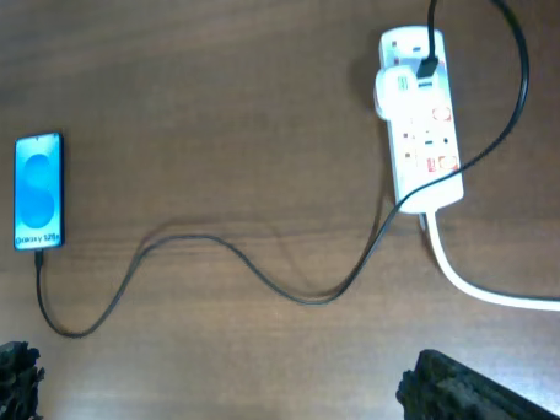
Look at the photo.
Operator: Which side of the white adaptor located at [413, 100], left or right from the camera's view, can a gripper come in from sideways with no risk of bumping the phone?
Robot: Right
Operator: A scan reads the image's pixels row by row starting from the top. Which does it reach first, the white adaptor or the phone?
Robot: The white adaptor
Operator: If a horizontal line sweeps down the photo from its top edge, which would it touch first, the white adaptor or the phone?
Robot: The white adaptor
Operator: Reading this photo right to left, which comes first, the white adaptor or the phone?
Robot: The white adaptor
